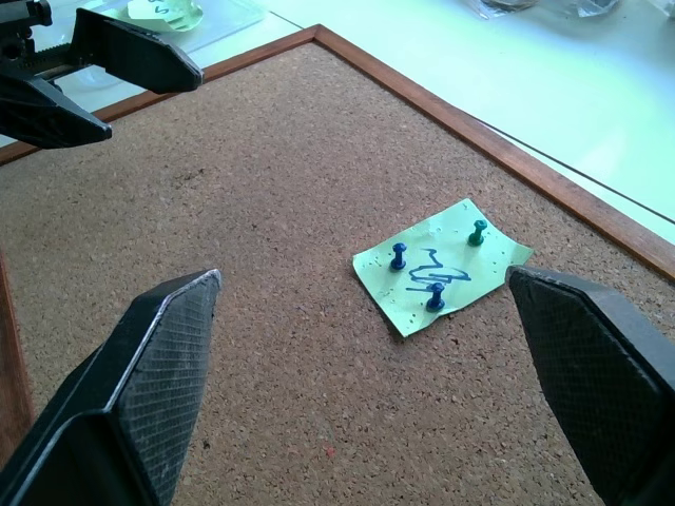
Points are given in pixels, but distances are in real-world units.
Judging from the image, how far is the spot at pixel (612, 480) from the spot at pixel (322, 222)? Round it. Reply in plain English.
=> In the real scene, the spot at pixel (612, 480) and the spot at pixel (322, 222) are separated by 18 cm, point to point.
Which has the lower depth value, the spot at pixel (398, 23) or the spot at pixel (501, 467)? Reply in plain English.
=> Measured from the camera, the closer of the spot at pixel (398, 23) and the spot at pixel (501, 467) is the spot at pixel (501, 467).
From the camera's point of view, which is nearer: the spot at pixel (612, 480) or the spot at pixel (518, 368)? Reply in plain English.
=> Looking at the spot at pixel (612, 480) and the spot at pixel (518, 368), what sits nearer the lens is the spot at pixel (612, 480).
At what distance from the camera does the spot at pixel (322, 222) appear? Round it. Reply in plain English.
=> Along the camera's viewing axis, the spot at pixel (322, 222) is 23 cm out.
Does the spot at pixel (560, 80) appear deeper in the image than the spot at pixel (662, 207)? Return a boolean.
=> True
